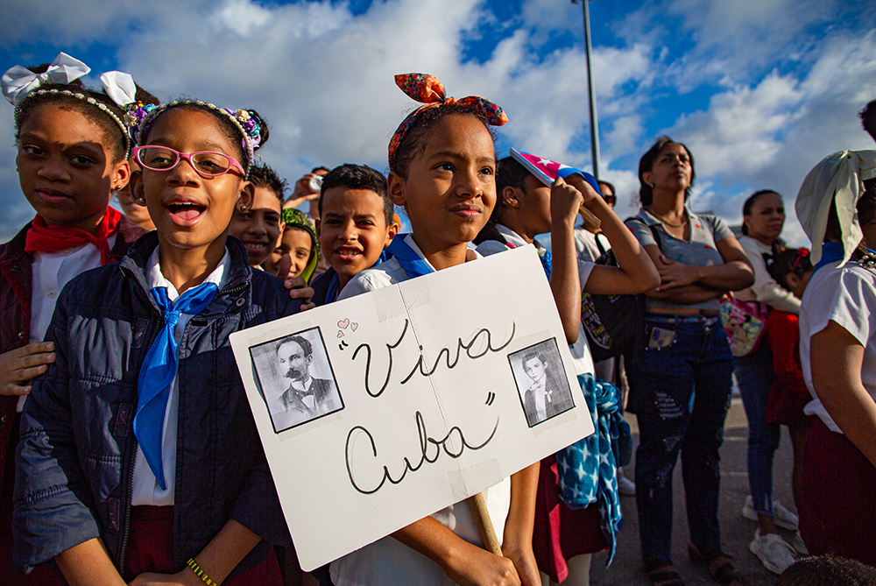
direct distance the floral headband at (238, 117)–the pink eyeglasses at (193, 158): 10.0 cm
front-most of the black and white portrait photo at (296, 378), the red and blue patterned headband at (437, 99): the black and white portrait photo
sensor-to-pink eyeglasses distance: 64.6 cm
camera depth of the floral headband at (238, 117): 71.1 cm
nearer item, the spot at pixel (434, 180) vs the spot at pixel (370, 333): the spot at pixel (370, 333)
measured depth of the spot at pixel (77, 403): 58.6 cm
